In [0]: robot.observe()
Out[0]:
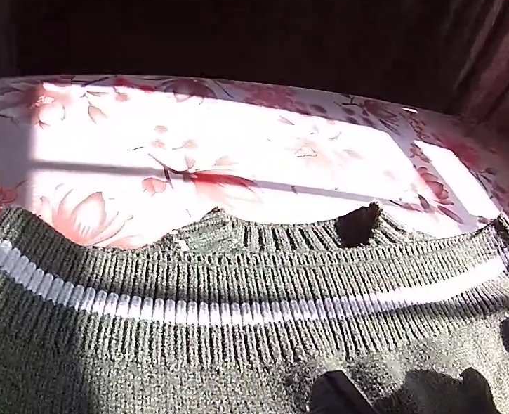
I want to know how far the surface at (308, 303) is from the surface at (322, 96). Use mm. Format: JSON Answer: {"estimate_mm": 286}
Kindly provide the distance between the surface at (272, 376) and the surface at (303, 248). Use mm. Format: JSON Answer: {"estimate_mm": 86}
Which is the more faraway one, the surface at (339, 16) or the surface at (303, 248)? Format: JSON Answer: {"estimate": "surface at (339, 16)"}
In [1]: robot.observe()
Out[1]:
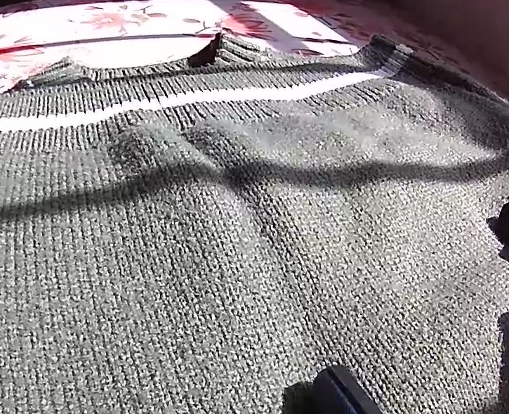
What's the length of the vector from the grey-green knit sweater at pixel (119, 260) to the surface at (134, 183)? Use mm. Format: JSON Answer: {"estimate_mm": 37}
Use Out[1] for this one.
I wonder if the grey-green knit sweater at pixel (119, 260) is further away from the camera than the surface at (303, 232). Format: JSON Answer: {"estimate": false}
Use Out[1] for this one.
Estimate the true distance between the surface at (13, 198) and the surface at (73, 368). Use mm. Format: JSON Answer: {"estimate_mm": 78}
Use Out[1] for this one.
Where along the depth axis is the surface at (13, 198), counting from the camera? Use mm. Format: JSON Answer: {"estimate_mm": 146}
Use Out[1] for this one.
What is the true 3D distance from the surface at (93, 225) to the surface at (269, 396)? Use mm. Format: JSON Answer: {"estimate_mm": 82}
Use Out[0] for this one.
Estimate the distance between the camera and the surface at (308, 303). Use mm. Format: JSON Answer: {"estimate_mm": 205}
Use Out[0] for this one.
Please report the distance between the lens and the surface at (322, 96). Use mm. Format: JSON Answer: {"estimate_mm": 438}
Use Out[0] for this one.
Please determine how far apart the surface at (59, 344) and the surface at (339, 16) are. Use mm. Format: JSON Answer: {"estimate_mm": 947}
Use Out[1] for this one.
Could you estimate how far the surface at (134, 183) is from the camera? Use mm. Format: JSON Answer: {"estimate_mm": 159}
